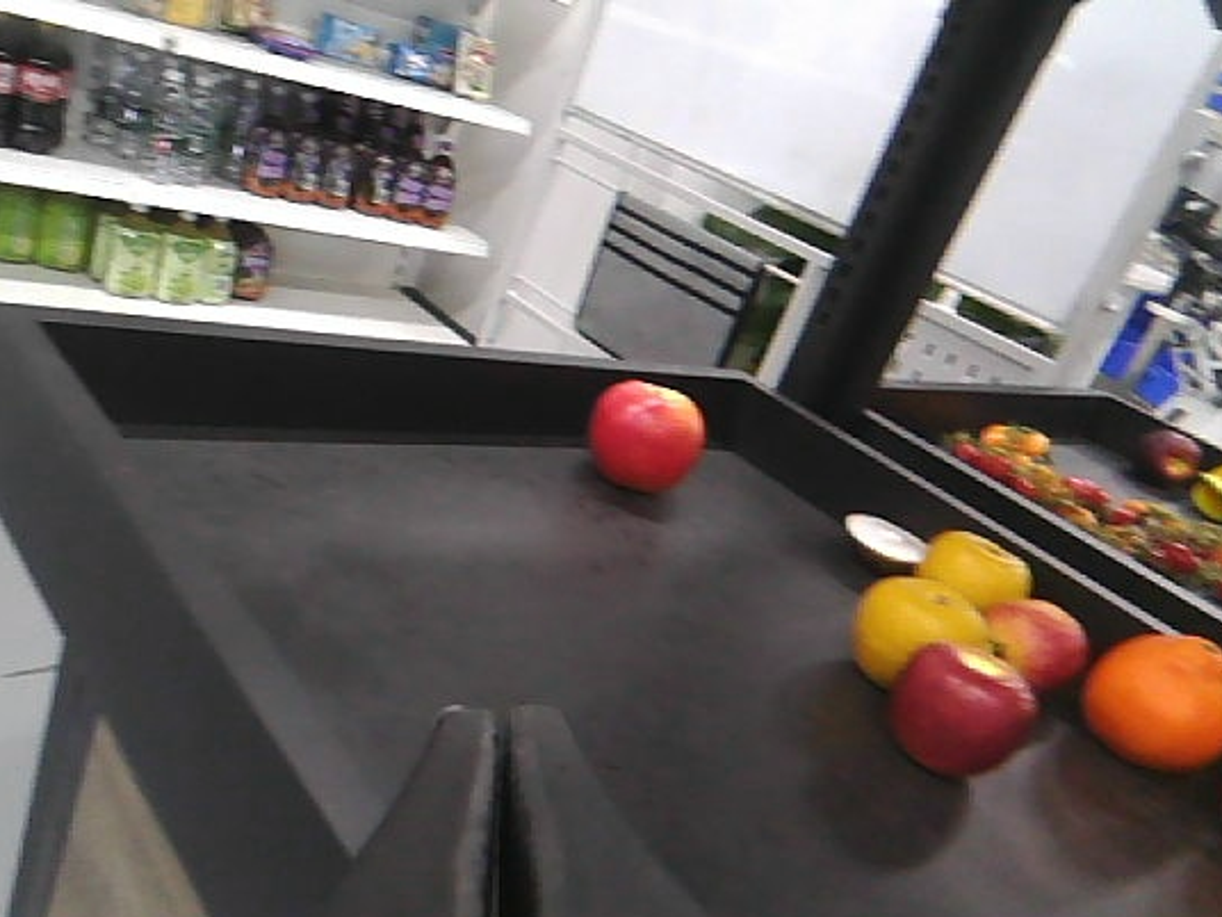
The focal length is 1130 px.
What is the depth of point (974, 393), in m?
1.437
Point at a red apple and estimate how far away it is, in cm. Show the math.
Position in the image: (965, 708)
Edge pixels: (911, 757), (1007, 662)
Span in pixels = sqrt((1007 - 911)^2 + (757 - 662)^2) = 135 px
Physical span ≈ 8.4 cm
Distance = focal length * physical span / span in pixels = 1130 * 8.4 / 135 = 70.3 cm
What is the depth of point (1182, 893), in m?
0.675
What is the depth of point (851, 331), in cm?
110.9
